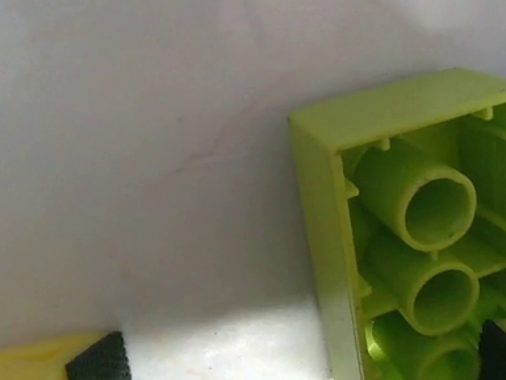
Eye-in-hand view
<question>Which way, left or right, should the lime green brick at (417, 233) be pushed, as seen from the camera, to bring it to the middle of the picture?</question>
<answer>Left.</answer>
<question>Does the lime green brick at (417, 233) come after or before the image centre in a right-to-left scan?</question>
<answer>Before.</answer>
